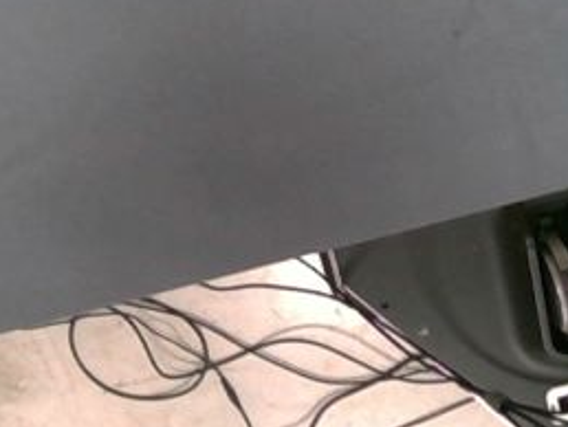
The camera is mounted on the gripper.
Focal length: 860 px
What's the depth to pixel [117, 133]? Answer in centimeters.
29.6 cm.

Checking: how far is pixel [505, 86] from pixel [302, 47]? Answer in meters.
0.072 m.

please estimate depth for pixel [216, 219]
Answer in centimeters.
31.4 cm.

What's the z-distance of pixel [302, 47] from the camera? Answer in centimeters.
28.7 cm.

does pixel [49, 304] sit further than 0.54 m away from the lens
No.

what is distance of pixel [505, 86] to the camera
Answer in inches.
11.7 in.

